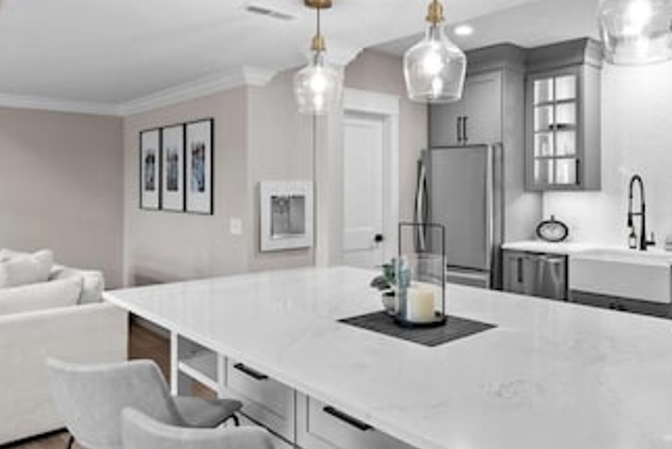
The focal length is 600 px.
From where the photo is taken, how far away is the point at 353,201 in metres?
4.92

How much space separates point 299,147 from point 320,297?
237 cm

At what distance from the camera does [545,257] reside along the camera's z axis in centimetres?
425

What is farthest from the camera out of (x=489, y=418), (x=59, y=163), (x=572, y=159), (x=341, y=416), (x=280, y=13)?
(x=59, y=163)

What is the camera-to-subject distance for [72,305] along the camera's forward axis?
3767mm

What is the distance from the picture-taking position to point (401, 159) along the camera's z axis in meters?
4.98

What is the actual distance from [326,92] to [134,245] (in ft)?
14.6

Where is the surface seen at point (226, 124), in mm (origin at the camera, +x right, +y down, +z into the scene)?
(-775, -761, 4705)

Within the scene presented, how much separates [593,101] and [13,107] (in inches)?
204

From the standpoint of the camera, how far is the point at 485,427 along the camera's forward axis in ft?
3.59

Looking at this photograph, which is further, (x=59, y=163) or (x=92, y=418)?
(x=59, y=163)

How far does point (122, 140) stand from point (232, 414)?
5.20 m

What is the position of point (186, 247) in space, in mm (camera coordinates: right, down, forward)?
(-1197, 178, 5424)

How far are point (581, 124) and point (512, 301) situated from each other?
100 inches

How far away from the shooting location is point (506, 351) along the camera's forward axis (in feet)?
5.14

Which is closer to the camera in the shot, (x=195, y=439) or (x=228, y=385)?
(x=195, y=439)

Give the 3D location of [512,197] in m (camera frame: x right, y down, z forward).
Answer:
(1.42, -0.22, 4.62)

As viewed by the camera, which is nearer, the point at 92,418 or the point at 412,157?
the point at 92,418

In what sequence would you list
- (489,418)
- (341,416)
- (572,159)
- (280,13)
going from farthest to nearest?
1. (572,159)
2. (280,13)
3. (341,416)
4. (489,418)

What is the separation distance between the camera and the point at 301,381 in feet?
4.77

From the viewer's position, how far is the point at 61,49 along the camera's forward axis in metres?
3.98

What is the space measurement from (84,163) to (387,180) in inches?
127

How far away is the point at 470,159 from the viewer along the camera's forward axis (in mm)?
4639
